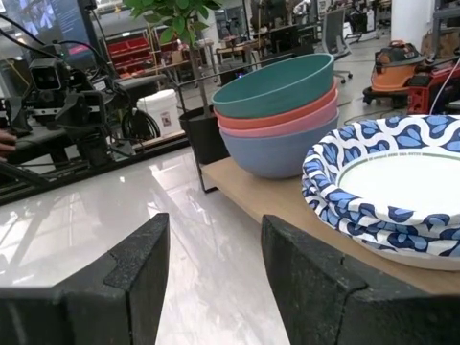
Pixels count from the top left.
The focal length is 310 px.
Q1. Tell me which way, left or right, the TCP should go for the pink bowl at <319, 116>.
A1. Right.

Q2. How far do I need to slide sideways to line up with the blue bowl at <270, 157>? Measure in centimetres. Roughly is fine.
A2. Right by 9 centimetres.

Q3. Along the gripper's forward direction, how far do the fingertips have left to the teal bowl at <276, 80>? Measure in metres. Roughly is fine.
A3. 0.38 metres.

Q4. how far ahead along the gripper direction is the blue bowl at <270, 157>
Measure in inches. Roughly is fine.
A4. 10 inches.

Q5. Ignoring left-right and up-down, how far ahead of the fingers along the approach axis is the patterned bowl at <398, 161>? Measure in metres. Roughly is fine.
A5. 0.20 metres.

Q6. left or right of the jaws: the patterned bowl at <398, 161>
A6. Right.

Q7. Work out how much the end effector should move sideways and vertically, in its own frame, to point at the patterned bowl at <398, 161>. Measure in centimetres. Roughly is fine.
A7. Right by 20 centimetres, then down by 4 centimetres.

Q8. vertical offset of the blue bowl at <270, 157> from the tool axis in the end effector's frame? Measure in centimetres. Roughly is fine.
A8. Down by 6 centimetres.

